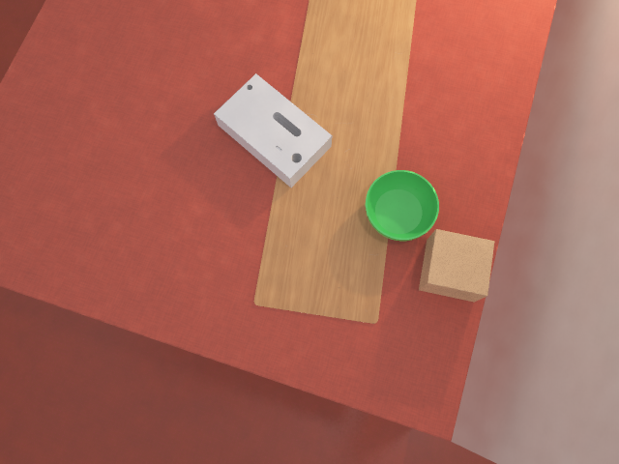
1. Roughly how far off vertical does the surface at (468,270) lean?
90 deg
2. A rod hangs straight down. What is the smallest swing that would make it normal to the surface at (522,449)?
90 deg
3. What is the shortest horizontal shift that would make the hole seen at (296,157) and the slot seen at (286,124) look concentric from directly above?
64 mm
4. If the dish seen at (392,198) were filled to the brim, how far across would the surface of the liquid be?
114 mm
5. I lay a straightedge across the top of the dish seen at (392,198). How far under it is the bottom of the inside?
38 mm
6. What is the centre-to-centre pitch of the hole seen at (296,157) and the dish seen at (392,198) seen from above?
190 mm
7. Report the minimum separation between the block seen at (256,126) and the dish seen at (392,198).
105 mm
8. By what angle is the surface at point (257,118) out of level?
0 deg
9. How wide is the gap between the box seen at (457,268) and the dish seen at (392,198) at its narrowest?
7 mm
